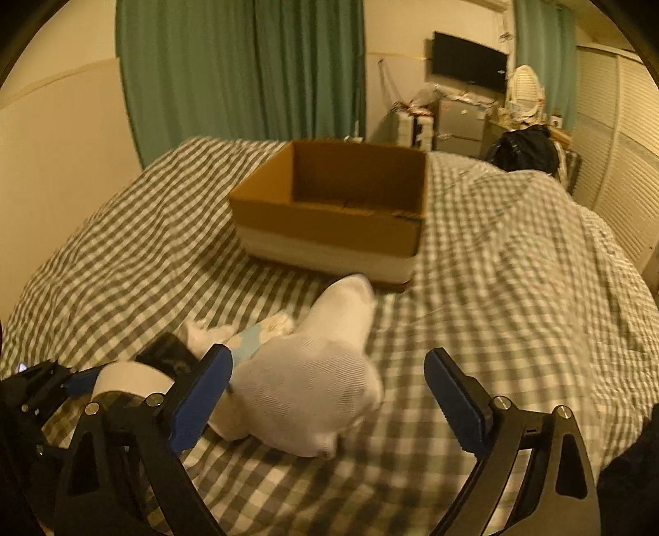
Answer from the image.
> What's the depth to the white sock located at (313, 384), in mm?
113 millimetres
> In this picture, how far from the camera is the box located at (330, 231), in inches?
9.5 inches
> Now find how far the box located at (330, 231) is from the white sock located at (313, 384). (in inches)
6.3 inches
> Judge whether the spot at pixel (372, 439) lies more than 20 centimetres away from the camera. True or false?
False
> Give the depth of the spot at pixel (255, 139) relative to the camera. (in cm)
180.4 centimetres
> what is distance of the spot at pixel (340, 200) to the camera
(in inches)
16.1 inches
